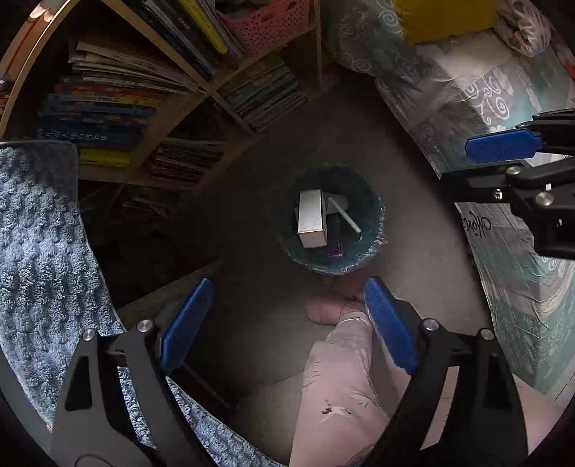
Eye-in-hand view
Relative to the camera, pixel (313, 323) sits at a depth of 0.75 m.
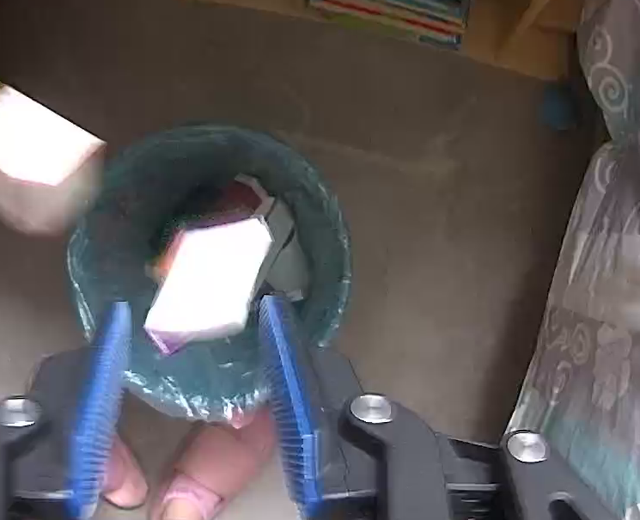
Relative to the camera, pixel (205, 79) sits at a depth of 0.70 m.
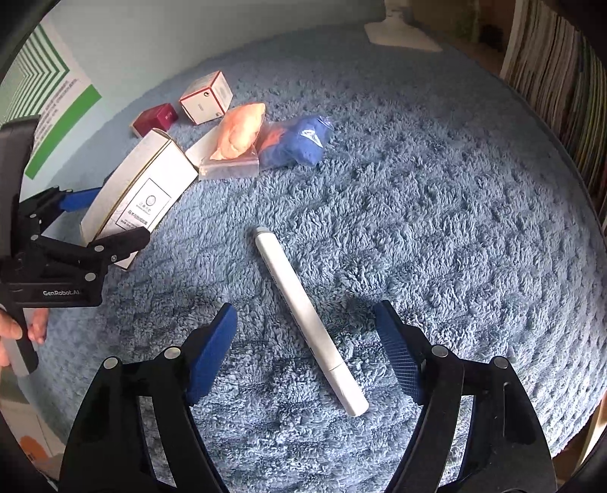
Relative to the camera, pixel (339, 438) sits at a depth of 0.09 m.
